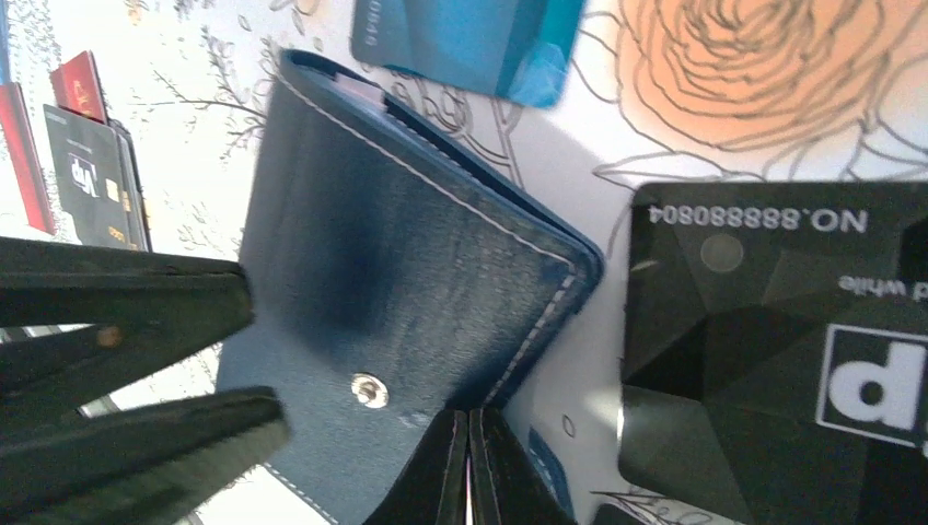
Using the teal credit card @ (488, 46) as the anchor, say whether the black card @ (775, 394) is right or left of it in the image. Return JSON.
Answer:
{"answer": "right"}
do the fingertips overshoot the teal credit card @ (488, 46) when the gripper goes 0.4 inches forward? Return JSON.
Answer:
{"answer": false}
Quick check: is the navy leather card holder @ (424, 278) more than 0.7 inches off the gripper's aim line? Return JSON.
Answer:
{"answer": true}
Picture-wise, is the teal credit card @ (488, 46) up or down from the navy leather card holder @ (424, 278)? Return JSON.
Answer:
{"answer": "up"}
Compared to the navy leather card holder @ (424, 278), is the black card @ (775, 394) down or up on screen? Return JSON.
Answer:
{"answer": "down"}
